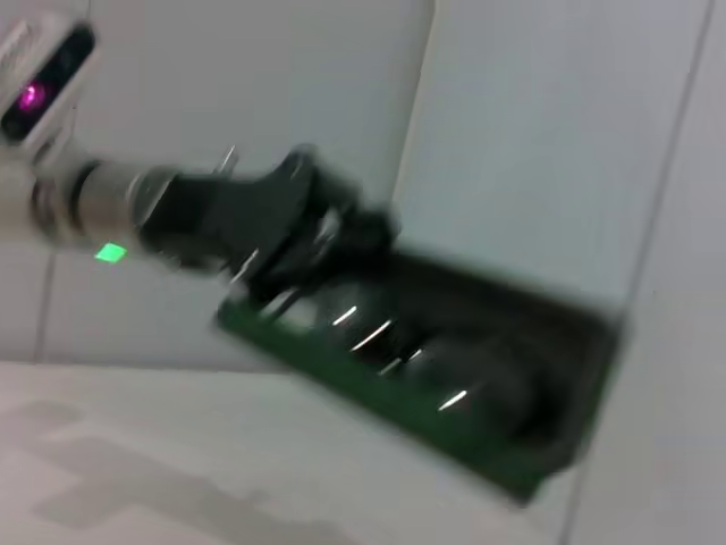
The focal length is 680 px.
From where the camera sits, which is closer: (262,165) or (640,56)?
(640,56)

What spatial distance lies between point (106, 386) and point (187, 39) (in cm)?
37.5

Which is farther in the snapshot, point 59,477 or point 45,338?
point 45,338

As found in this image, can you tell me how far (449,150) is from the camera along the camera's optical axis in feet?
2.593

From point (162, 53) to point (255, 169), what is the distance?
0.158 meters

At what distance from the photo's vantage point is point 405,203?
86.0cm

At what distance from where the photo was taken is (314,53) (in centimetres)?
80.4

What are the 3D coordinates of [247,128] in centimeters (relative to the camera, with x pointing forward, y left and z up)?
(78.9, 14.1, 16.7)

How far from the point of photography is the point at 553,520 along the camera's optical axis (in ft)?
1.965

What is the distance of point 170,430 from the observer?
0.640m

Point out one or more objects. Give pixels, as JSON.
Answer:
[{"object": "case", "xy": [454, 432]}, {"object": "lenses", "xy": [374, 334]}]

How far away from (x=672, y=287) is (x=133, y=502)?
42.9 centimetres

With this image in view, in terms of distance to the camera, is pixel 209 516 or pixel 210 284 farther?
pixel 210 284

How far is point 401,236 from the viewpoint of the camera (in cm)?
85.9

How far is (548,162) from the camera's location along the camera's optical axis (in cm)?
64.9

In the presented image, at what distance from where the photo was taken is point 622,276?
0.561 m

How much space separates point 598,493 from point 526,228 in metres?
0.246

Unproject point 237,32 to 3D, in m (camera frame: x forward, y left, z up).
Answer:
(0.758, 0.146, 0.265)
